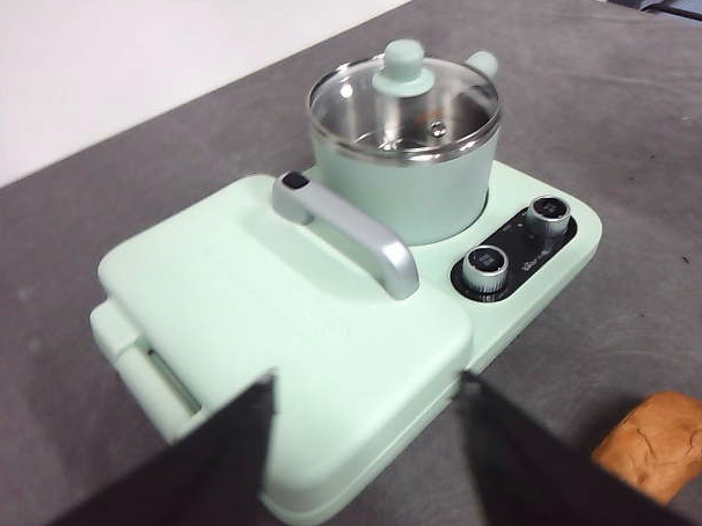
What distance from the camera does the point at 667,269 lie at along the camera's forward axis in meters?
0.47

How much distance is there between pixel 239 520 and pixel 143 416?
346mm

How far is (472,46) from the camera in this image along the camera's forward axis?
809 millimetres

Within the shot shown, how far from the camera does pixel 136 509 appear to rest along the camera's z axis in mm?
73

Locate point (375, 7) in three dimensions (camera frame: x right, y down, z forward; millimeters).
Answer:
(43, -440, 909)

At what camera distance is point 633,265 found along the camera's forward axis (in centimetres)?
47.6

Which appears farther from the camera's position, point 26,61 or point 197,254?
point 26,61

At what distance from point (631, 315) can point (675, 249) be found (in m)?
0.10

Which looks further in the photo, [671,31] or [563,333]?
[671,31]

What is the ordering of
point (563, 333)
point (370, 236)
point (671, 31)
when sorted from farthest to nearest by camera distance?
point (671, 31)
point (563, 333)
point (370, 236)

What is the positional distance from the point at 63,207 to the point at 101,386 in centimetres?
26.1

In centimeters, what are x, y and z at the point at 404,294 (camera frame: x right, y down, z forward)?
(3.6, 2.1, 35.1)

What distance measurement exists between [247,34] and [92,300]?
0.46 meters

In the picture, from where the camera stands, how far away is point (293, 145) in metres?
0.65

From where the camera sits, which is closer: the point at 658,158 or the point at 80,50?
the point at 658,158

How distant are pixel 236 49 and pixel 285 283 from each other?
1.717 ft

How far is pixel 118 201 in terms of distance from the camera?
602 millimetres

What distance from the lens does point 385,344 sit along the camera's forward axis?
33.1 cm

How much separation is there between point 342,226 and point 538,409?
19.8 cm

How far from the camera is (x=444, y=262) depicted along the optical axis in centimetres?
41.2

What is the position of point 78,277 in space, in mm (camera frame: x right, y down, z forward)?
(-263, 14, 520)

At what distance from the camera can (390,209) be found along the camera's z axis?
1.322ft

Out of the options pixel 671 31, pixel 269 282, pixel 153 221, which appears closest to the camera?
pixel 269 282
